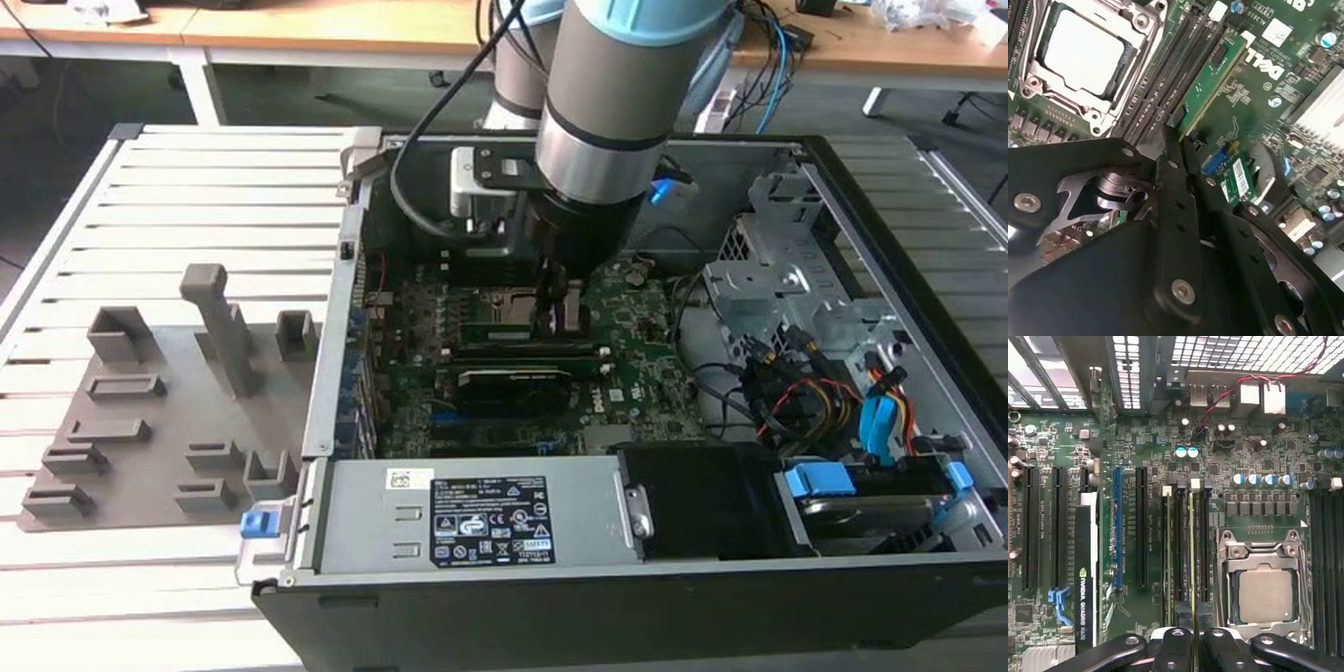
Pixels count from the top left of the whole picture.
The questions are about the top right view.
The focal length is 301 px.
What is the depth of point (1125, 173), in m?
0.12
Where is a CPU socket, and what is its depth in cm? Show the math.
Position in the image: (1087, 50)
Edges: (1028, 41), (1144, 70)
Apparent size = sqrt((1144 - 1028)^2 + (70 - 41)^2) = 120 px
True size: about 7.7 cm
Distance from the camera = focal length * true size / apparent size = 301 * 7.7 / 120 = 19.3 cm
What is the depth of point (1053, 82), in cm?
20.0
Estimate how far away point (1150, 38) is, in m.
0.18
